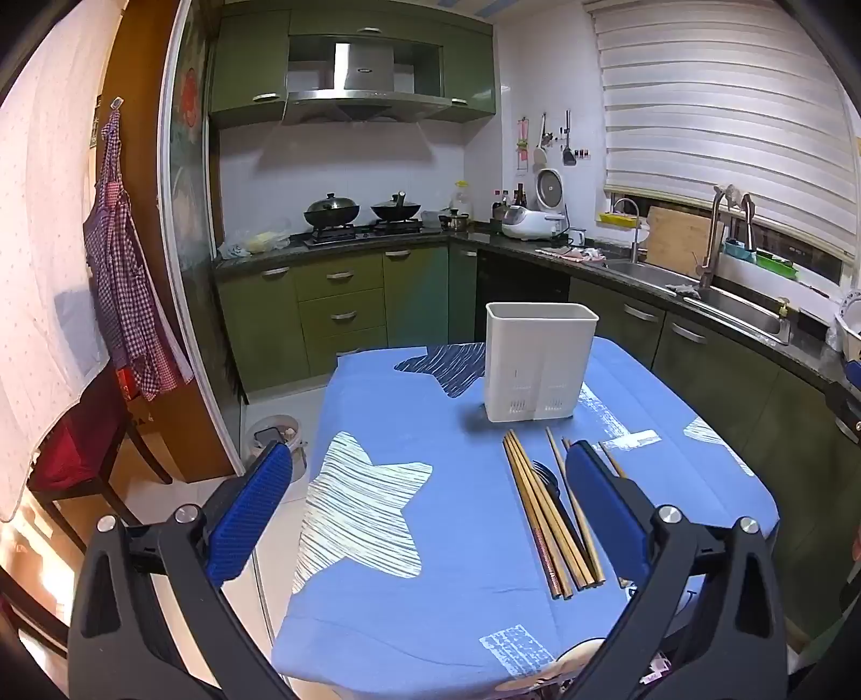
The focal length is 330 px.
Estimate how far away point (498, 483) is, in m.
0.350
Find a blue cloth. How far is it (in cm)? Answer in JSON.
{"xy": [467, 625], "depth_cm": 20.2}
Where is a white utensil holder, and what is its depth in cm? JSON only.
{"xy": [539, 346], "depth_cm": 39.1}
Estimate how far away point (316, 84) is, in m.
1.495
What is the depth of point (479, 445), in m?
0.409
